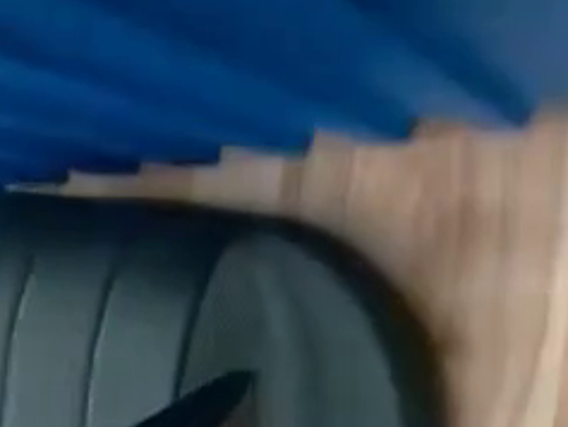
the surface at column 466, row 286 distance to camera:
19 centimeters
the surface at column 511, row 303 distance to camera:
18 centimeters
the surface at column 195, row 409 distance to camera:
9 centimeters
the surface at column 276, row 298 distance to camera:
19 centimeters
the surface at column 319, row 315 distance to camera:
18 centimeters
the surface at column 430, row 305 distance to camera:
19 centimeters
